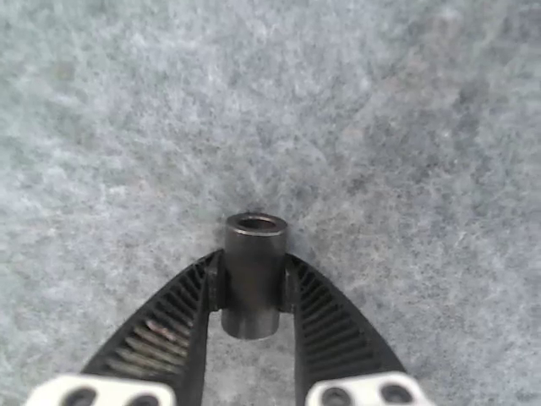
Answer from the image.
For this image, determine the depth of the dark sleeve at column 254, row 271. Use centimetres. The depth is 11 centimeters.
Tell me the distance from the camera to the spot at column 354, row 272. Use centimetres. I'd estimate 12 centimeters.
Which is closer to the camera if you compare the spot at column 331, row 378 and the spot at column 209, row 224? It's the spot at column 331, row 378.
